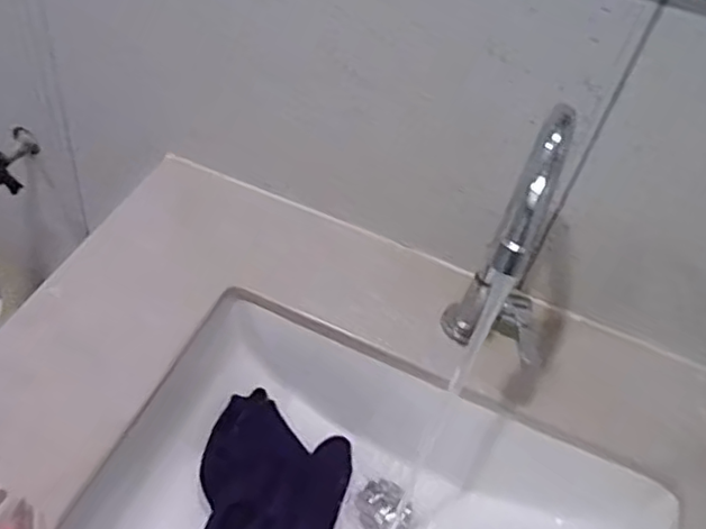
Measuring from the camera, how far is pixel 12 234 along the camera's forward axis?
107.8cm

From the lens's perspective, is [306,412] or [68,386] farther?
[306,412]

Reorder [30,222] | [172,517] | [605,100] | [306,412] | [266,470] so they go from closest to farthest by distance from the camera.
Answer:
1. [605,100]
2. [172,517]
3. [266,470]
4. [306,412]
5. [30,222]

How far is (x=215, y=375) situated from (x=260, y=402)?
0.07 m

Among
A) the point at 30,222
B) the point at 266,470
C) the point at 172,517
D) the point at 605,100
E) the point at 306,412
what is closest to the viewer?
the point at 605,100

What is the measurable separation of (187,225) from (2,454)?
294mm

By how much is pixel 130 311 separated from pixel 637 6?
1.724 feet

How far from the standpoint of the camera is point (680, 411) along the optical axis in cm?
74.2

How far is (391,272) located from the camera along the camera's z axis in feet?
2.43

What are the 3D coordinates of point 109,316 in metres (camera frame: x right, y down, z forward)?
(-0.250, 0.052, 0.682)

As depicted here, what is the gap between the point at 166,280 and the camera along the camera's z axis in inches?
28.09

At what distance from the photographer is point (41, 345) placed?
2.123 feet

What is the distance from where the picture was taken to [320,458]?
78.5 centimetres

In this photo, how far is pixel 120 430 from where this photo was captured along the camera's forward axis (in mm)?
601

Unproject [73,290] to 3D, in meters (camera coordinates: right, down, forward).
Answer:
(-0.293, 0.027, 0.691)

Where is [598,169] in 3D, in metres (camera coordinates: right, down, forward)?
(0.214, -0.086, 0.634)

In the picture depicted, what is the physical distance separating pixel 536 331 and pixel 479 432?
158 millimetres

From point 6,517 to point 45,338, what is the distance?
0.18 m

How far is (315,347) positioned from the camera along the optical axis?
2.692 ft

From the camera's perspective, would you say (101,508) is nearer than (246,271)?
Yes

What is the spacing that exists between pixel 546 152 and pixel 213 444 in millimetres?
467

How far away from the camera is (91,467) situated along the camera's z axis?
22.65 inches

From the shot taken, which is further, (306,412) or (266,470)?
(306,412)
